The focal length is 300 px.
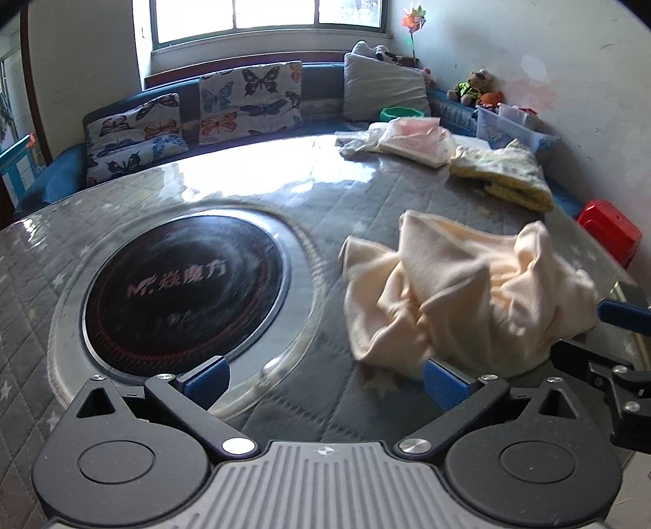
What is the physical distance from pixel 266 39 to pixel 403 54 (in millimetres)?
1174

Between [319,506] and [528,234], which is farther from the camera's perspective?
[528,234]

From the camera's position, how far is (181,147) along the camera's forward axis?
1.381 meters

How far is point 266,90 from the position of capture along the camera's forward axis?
4.778 feet

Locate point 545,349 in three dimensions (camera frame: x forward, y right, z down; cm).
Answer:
(20.4, 18.5, 5.3)

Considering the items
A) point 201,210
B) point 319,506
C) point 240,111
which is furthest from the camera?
point 240,111

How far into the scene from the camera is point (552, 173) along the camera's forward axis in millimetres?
1260

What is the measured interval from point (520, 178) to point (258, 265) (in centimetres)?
41.1

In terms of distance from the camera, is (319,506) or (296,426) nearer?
(319,506)

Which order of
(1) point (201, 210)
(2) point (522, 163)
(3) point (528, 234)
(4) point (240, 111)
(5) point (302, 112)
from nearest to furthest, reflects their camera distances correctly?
(3) point (528, 234) < (1) point (201, 210) < (2) point (522, 163) < (4) point (240, 111) < (5) point (302, 112)

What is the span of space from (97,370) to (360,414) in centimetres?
22.8

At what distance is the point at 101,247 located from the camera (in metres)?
0.320

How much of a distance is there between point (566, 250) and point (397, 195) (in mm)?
264

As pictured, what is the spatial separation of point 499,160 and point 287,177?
1.244 ft

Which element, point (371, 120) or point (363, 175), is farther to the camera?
point (371, 120)

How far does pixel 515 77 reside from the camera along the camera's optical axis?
3.981 ft

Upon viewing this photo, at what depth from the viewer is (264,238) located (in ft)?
1.088

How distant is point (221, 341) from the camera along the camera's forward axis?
23.6cm

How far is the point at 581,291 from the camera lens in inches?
8.44

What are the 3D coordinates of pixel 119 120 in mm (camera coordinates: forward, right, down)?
(1220, -1179, -942)

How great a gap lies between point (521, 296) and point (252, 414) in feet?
0.717

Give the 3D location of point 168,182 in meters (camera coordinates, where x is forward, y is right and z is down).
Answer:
(0.436, -0.267, -0.176)

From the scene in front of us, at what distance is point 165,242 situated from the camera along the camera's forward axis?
1.069ft
